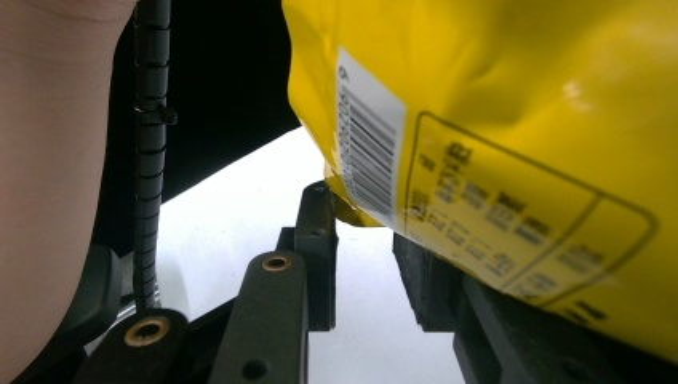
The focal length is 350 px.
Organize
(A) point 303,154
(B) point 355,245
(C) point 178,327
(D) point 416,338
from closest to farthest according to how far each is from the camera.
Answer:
1. (C) point 178,327
2. (D) point 416,338
3. (B) point 355,245
4. (A) point 303,154

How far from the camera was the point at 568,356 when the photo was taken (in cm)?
5.1

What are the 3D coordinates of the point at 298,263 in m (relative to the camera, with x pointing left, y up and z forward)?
(0.008, -0.015, 0.073)

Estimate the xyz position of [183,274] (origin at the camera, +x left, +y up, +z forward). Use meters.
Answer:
(0.135, -0.071, 0.301)

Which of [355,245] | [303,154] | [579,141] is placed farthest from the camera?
[303,154]

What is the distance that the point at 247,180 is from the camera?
0.364m

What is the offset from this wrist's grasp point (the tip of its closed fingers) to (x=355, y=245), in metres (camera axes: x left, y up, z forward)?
(-0.005, -0.033, 0.157)

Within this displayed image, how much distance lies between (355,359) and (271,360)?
17.9 cm

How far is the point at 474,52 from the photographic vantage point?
41 millimetres

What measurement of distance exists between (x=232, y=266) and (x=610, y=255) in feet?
0.924

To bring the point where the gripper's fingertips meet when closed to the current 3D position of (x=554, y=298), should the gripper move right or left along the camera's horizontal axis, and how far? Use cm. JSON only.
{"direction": "right", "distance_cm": 2.5}

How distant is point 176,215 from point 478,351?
0.348 m

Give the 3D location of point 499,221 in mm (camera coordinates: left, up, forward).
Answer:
(-24, -4, 50)

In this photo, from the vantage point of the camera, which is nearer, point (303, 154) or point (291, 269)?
point (291, 269)

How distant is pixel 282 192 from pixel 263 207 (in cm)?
2.3

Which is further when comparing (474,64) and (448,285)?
(448,285)

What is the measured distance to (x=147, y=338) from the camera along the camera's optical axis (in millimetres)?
57

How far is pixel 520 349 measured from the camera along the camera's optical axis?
0.053m

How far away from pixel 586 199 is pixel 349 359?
0.660ft

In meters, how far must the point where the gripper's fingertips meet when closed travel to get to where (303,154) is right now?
0.263

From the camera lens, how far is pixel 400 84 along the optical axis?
0.049 meters

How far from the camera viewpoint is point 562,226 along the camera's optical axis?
44mm

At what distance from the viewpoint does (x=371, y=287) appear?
0.241 metres

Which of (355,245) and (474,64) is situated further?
(355,245)

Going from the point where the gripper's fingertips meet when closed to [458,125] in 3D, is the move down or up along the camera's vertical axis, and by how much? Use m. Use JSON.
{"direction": "up", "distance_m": 0.017}

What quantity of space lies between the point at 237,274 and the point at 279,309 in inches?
9.41

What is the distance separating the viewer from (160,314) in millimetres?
61
